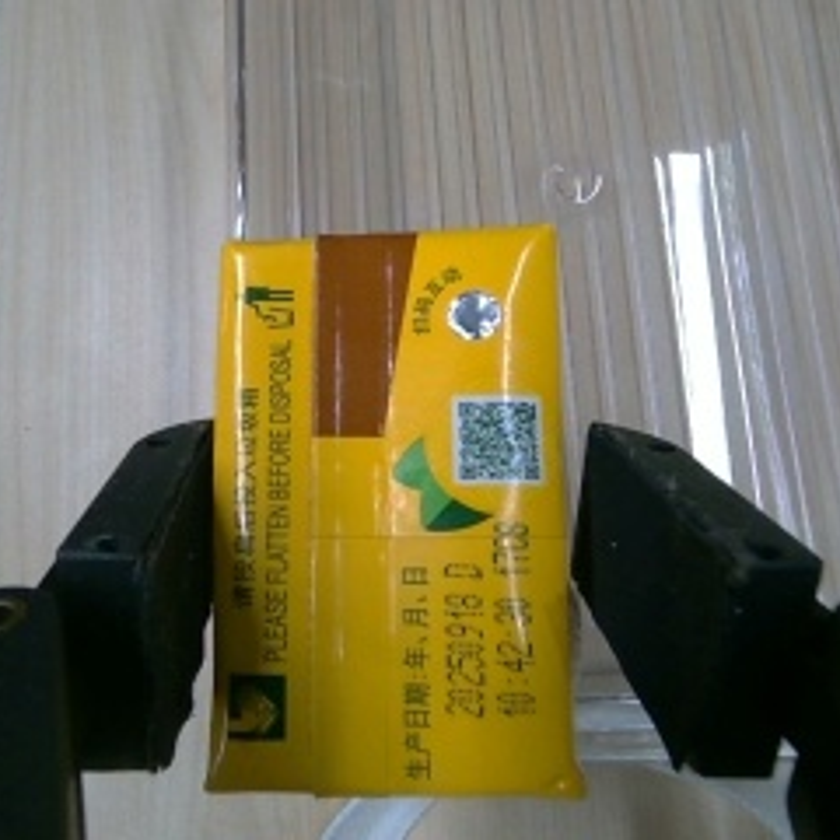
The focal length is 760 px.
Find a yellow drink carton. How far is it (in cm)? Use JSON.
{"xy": [390, 509], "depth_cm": 8.3}
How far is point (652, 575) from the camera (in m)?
0.081
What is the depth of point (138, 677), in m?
0.069
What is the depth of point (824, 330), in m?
0.196
